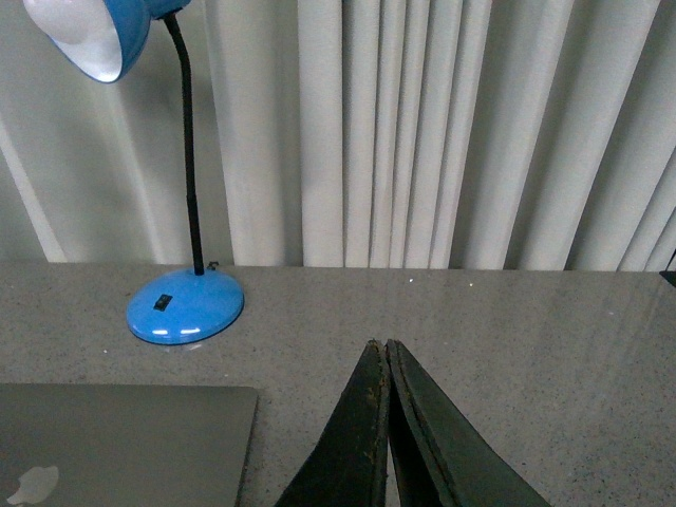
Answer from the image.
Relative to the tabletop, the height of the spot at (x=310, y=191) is 120 mm.
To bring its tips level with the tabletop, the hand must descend 259 mm.
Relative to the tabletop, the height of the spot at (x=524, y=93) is 248 mm.
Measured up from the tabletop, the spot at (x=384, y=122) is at 214 mm.
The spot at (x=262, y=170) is 148 mm above the tabletop.
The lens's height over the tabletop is 330 mm.
